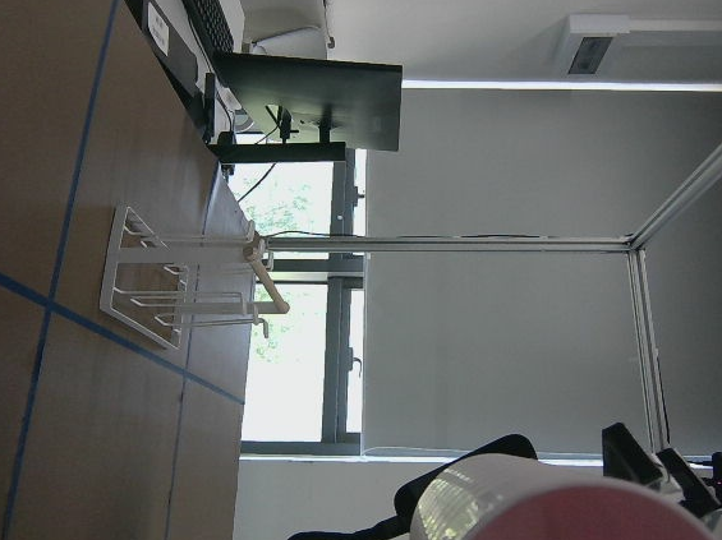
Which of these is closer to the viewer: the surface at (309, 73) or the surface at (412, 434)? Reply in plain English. That would be the surface at (309, 73).
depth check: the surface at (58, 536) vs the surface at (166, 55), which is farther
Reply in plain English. The surface at (166, 55) is the more distant one.
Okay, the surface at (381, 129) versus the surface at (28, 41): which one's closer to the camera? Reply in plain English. The surface at (28, 41) is in front.
